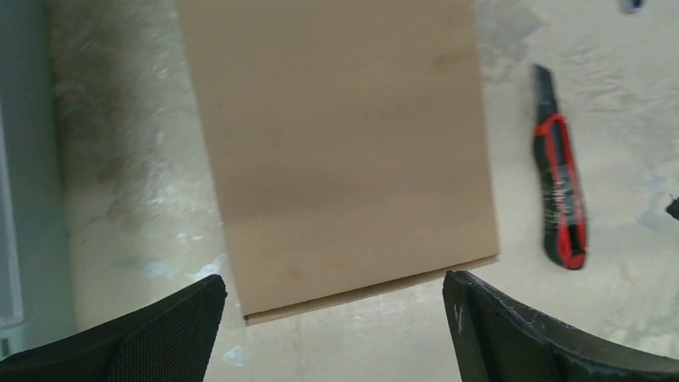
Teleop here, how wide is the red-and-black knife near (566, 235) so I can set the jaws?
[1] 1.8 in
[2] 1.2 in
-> [2] 1.2 in
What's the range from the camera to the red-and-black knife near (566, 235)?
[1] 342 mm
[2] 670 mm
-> [1] 342 mm
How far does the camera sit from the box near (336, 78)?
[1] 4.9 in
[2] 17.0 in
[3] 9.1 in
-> [3] 9.1 in
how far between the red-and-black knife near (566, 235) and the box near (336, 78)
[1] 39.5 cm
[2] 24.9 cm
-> [2] 24.9 cm
